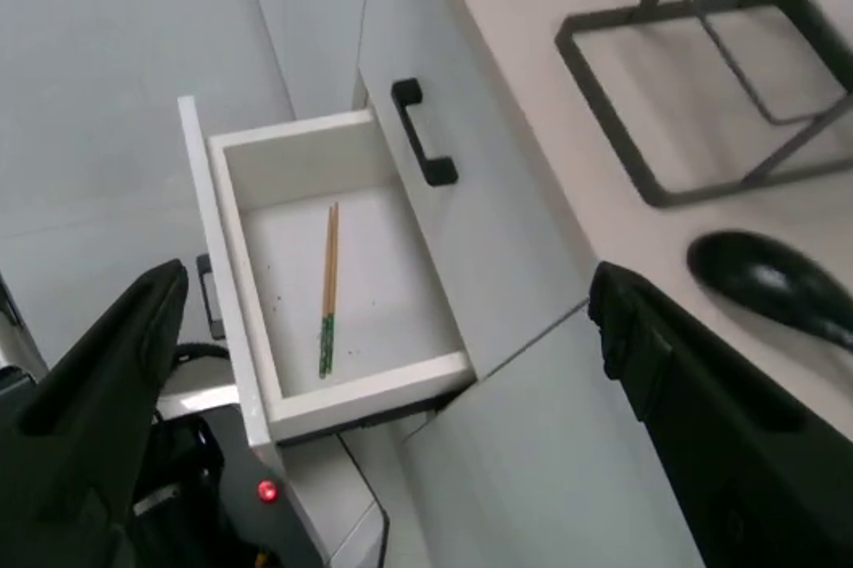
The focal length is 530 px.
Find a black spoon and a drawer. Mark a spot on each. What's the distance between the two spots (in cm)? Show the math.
Black spoon: pixel (757, 271), depth ≈ 22.3 cm
Drawer: pixel (273, 171), depth ≈ 64.8 cm
Gap across the image ≈ 30.6 cm
Depth gap = 64.8 − 22.3 = 42.5 cm
Total distance = √(gap across the image² + depth gap²) = √(30.6² + 42.5²) = 52.4 cm
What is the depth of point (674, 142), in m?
0.264
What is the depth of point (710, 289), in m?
0.237
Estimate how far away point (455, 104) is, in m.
0.377
